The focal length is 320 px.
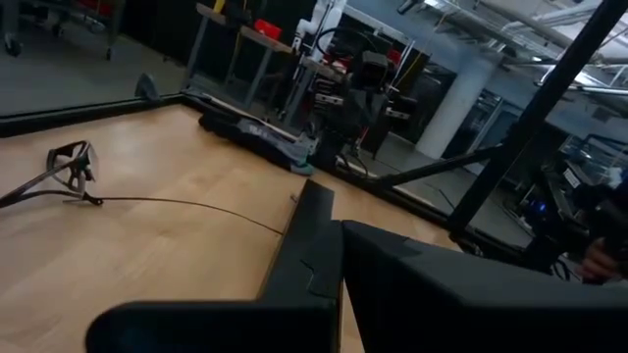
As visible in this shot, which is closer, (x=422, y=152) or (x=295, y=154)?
(x=295, y=154)

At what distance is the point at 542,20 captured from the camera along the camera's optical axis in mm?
4056

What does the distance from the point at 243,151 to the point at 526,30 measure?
5.439 metres

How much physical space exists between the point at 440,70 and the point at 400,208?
15.751 ft

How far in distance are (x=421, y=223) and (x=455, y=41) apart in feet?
16.341

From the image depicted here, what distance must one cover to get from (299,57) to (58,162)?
3.087m

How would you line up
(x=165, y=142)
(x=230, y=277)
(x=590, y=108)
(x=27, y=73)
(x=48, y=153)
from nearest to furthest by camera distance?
1. (x=230, y=277)
2. (x=48, y=153)
3. (x=165, y=142)
4. (x=27, y=73)
5. (x=590, y=108)

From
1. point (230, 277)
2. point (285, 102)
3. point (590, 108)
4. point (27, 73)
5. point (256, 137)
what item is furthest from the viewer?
point (590, 108)

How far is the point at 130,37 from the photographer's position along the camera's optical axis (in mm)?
4285

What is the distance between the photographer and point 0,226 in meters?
0.247

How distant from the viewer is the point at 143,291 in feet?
0.829

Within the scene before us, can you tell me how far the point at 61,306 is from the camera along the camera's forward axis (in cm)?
21.5

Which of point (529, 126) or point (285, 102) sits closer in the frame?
point (529, 126)

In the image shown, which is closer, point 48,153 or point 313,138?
point 48,153

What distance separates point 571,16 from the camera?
152.78 inches

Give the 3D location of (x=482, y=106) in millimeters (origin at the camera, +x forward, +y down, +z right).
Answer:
(4993, -1157, 2622)

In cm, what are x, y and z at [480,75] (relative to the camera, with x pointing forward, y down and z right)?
(488.9, -162.1, 254.0)

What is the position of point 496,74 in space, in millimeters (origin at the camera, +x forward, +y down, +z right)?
(4863, -1629, 2771)

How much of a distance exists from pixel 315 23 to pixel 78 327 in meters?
3.140

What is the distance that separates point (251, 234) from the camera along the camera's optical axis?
392mm

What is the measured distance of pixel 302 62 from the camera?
119.84 inches

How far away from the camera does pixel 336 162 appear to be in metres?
0.773

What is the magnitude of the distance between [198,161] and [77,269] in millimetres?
283
